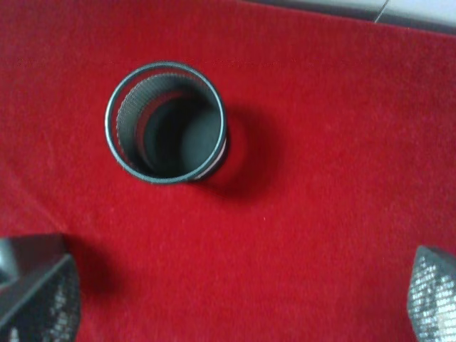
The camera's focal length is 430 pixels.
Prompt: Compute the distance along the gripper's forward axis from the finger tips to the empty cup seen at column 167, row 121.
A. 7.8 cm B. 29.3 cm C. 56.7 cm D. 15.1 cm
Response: B

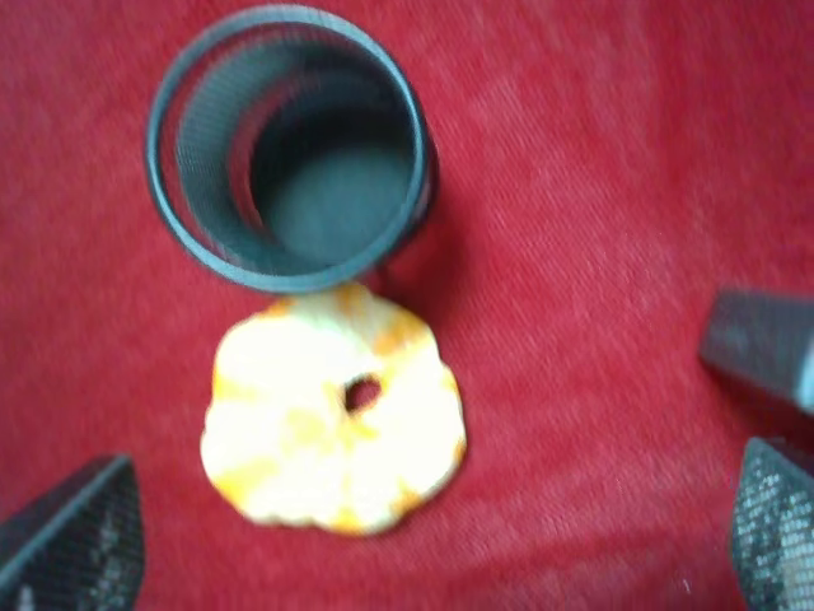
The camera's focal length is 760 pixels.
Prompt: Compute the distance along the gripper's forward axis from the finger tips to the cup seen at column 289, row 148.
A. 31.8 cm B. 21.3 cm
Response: B

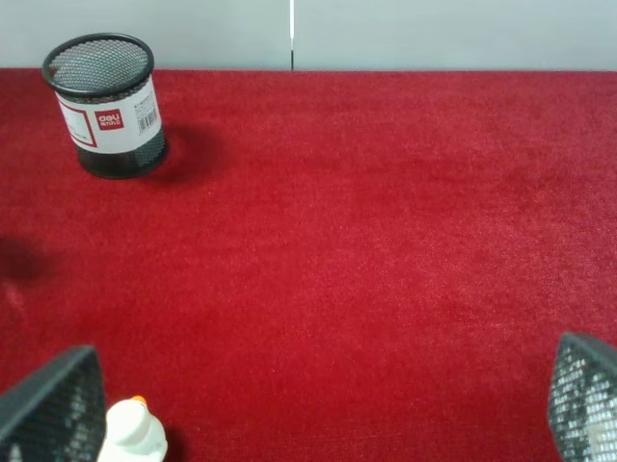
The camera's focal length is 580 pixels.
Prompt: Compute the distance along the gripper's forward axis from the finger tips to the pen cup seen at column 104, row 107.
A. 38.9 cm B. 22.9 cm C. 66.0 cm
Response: A

